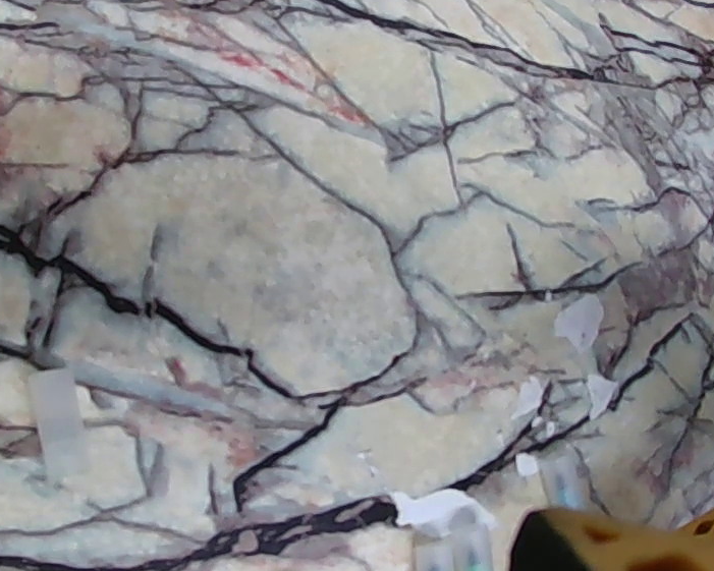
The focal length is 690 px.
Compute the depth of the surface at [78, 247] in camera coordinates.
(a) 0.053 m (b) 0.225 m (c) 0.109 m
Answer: (b) 0.225 m
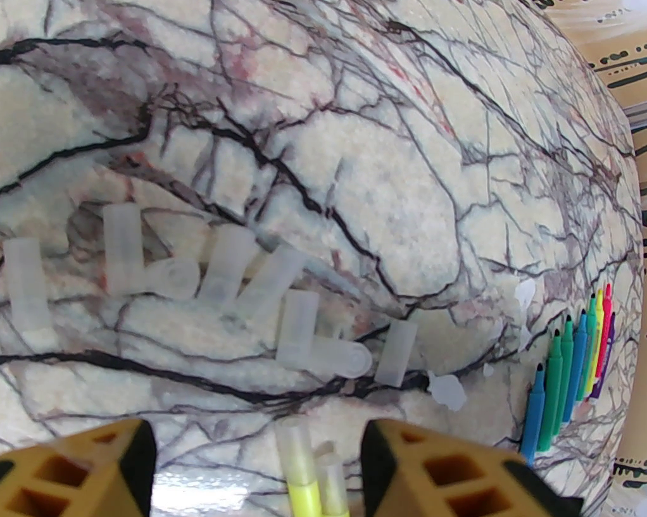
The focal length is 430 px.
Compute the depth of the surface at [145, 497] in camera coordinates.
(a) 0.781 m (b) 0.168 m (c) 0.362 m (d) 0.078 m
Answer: (d) 0.078 m
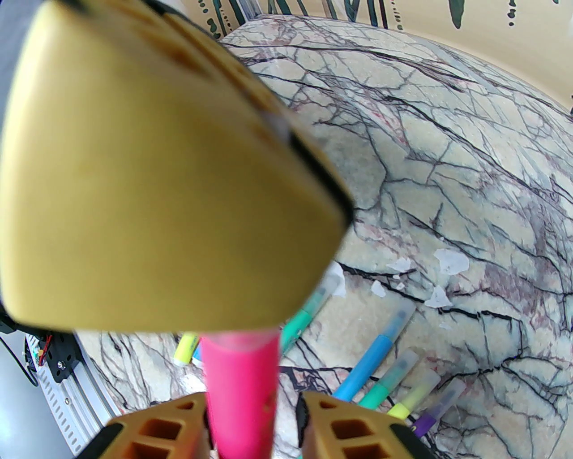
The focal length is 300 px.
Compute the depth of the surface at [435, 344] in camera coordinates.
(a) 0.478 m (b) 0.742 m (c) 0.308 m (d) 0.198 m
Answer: (d) 0.198 m
